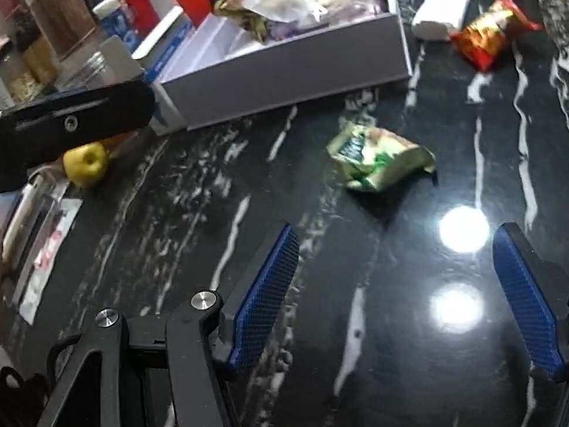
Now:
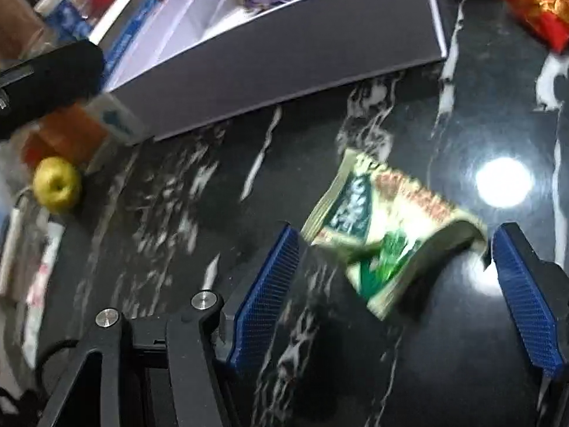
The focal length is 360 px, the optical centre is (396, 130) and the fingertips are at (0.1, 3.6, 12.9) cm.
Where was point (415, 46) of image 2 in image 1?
[391, 68]
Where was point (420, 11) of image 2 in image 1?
[395, 46]
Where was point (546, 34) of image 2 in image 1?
[476, 61]
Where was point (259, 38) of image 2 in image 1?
[277, 60]
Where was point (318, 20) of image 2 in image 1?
[322, 50]
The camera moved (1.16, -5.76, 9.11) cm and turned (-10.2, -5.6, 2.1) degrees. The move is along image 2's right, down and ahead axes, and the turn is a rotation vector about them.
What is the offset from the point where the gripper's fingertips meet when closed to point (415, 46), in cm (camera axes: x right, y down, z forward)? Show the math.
Match in image 1: (391, 68)
Lens distortion: small
Corrected for the turn = (391, 68) rotated by (10.2, 5.6, -2.1) degrees = (423, -2)
Shift in y = -2 - 46 = -48 px
Pixels from centre = -2 - 130 = -132 px
Depth = (focal length · move down - pixels from centre · move ahead) / shift = (360 · (-5.76) - (-132) · 9.11) / (-48) = (-2073.6 - (-1202.52)) / (-48) = -871.08 / (-48) = 18.1 cm
Right of the camera = (x - centre x) · depth / focal length = (415 - 396) · 18.1 / 360 = 1.0 cm
Down from the camera = (y - centre y) · depth / focal length = (46 - 130) · 18.1 / 360 = -4.2 cm
Offset = (right, down, depth) - fingertips = (1.0, -4.2, 18.1) - (0.1, 3.6, 12.9) = (0.9, -7.8, 5.2) cm
Would the fingertips close on that exact spot? no
